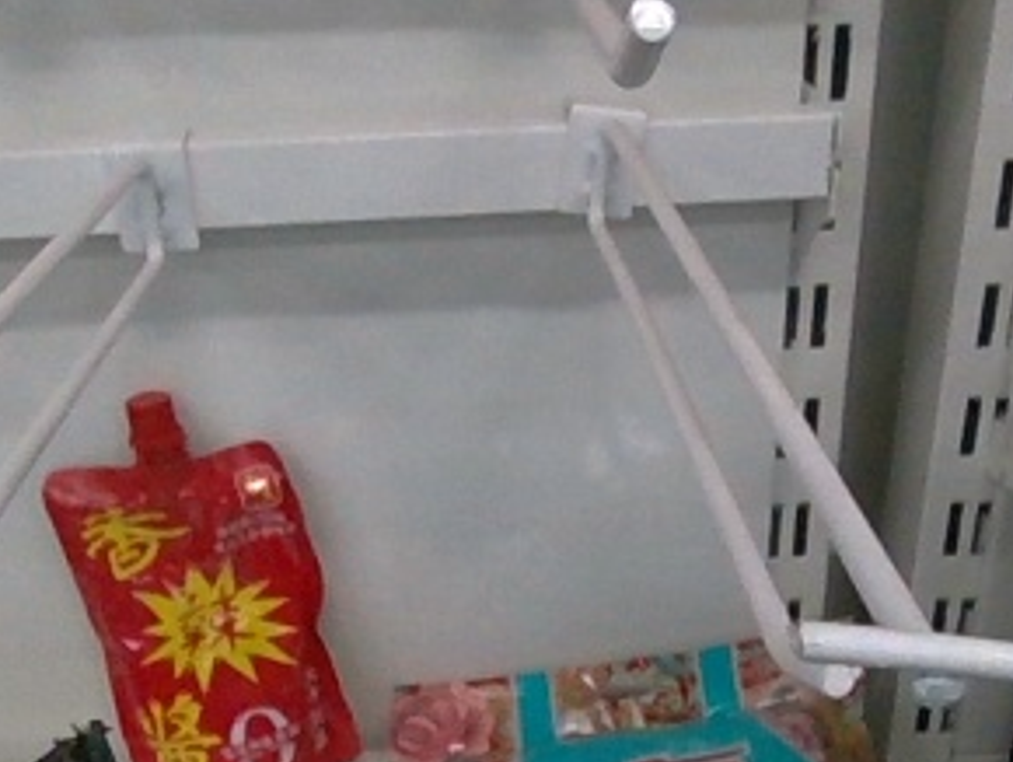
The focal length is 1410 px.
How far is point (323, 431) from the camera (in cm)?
52.2
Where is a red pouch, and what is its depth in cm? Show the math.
Position in the image: (190, 547)
Edge pixels: (100, 634), (315, 562)
Size in pixels = sqrt((315 - 100)**2 + (634 - 562)**2) = 227 px
Physical size ~ 8.6 cm
Depth = focal length * physical size / size in pixels = 1410 * 8.6 / 227 = 53.4 cm
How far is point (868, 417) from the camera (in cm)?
59.2
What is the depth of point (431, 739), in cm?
57.1
